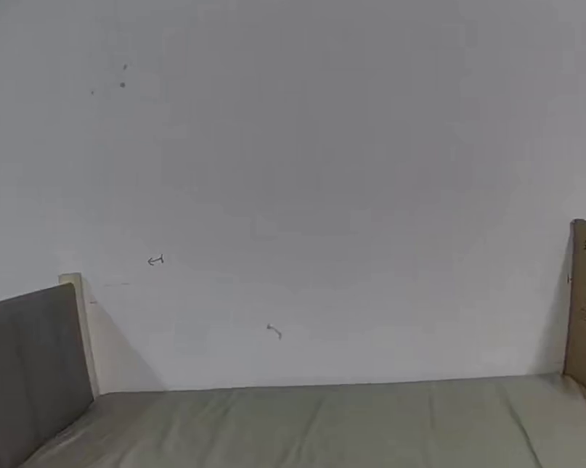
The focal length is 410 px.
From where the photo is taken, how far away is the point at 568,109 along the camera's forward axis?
106.5 centimetres

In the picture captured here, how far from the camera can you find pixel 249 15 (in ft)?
3.717

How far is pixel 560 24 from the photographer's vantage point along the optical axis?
105.3cm

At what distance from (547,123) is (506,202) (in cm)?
28.9

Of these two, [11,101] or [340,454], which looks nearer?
[340,454]

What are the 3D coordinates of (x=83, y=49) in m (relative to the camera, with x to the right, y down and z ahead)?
(-0.654, -0.624, 1.167)

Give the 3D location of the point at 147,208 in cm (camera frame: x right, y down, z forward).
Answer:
(-41.5, -8.7, 115.6)

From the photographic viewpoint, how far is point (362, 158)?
1119mm

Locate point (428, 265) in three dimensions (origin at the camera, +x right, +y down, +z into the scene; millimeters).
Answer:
(373, 77, 1108)

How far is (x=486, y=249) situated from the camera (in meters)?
1.098

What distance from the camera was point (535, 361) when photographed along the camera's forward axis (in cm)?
108.4

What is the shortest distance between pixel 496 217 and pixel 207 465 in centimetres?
98.6

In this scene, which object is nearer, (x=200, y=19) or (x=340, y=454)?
(x=340, y=454)

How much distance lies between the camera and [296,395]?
40.93 inches

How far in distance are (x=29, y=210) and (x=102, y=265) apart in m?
0.332

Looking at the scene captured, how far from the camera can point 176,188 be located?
45.31 inches

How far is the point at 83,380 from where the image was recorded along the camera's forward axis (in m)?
1.048

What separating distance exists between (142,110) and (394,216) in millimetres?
779

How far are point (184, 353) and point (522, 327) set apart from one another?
1014 mm

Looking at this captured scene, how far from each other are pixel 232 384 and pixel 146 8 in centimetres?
118.7
